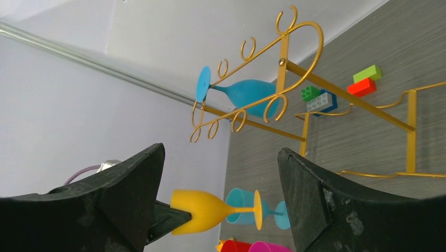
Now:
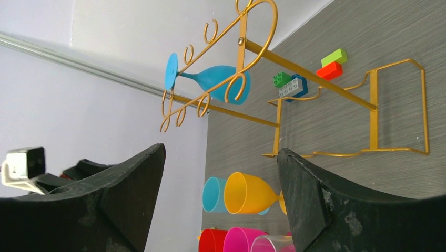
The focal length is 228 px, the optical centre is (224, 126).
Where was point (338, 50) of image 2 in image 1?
[373, 67]
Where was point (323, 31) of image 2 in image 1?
[356, 46]
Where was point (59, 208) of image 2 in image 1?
on the gripper
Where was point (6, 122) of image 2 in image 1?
[46, 123]
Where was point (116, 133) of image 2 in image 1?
[142, 137]
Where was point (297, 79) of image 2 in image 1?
[326, 94]
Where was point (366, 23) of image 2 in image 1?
[403, 40]
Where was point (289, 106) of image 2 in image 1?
[316, 120]
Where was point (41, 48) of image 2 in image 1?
[79, 55]
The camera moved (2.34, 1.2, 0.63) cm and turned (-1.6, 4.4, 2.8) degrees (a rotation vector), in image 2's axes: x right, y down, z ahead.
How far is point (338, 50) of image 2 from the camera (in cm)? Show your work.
In image 1: (373, 67)
Lens distortion: small
With the camera's turn undone = (373, 67) rotated by (1.6, -4.4, -2.8) degrees = (347, 56)
Parallax in x = 347 - 338 = 9 px, too small to triangulate
Depth by eye: about 50.9 cm
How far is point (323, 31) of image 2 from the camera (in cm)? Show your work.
In image 1: (356, 46)
Lens distortion: small
With the camera's turn undone = (356, 46) rotated by (1.6, -4.4, -2.8) degrees = (331, 36)
Parallax in x = 331 - 323 = 8 px, too small to triangulate
Depth by eye: about 59.4 cm
